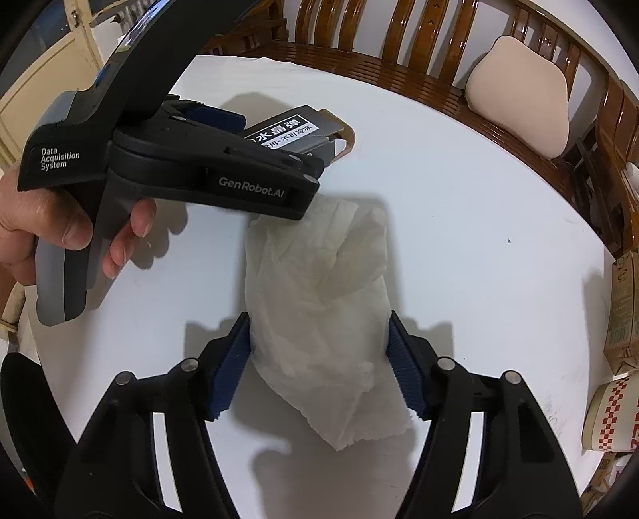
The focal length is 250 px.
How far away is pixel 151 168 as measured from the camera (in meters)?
0.06

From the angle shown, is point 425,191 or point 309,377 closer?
point 309,377

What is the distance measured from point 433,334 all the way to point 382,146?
145mm

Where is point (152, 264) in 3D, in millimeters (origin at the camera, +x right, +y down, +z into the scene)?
(-112, 6, 136)

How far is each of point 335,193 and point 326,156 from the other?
2.6 cm

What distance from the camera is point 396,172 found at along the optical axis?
167mm

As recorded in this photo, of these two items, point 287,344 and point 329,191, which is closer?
point 287,344

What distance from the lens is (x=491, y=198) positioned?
160mm

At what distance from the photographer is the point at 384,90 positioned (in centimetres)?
22.7

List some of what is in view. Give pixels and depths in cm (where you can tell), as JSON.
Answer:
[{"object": "red-checked paper cup", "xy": [611, 415]}, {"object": "carton", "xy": [623, 311]}, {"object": "crumpled white paper towel", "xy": [320, 308], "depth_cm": 10.3}]

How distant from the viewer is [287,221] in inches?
4.50

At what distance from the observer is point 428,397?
63 millimetres

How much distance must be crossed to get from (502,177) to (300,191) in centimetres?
19.7

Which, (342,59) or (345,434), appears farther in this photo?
(342,59)

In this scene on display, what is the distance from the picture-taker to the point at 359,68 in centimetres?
72.5

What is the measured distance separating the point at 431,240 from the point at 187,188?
13.5 centimetres

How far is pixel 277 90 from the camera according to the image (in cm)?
22.5

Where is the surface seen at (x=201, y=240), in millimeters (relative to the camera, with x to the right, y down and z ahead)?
(-76, -10, 144)
